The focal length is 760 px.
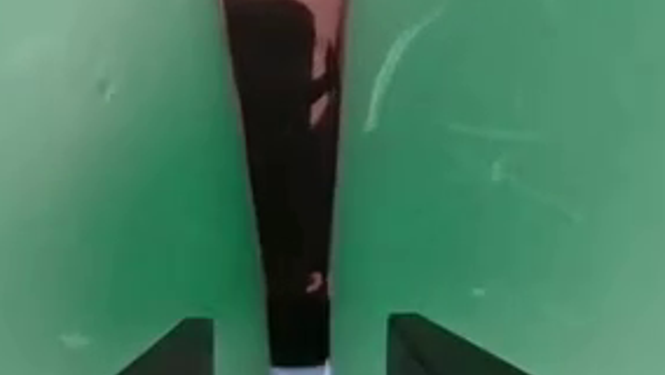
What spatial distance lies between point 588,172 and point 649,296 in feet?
0.077

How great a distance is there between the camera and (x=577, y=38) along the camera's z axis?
0.392 ft

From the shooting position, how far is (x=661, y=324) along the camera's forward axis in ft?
0.426

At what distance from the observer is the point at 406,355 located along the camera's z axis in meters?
0.094

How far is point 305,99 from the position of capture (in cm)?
11.1

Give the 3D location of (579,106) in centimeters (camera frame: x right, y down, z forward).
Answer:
(3.7, -1.2, 12.1)

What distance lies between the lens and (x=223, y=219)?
114mm

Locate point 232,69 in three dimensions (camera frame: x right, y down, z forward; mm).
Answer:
(-15, -17, 109)

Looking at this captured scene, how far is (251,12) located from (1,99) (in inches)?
1.50

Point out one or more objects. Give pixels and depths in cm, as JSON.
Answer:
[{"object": "blue-handled knife", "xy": [289, 146], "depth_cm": 11.1}]

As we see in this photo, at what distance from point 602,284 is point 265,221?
0.055 meters

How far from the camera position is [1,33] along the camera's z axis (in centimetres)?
10.4

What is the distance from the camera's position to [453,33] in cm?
11.6

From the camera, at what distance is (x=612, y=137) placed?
0.404ft
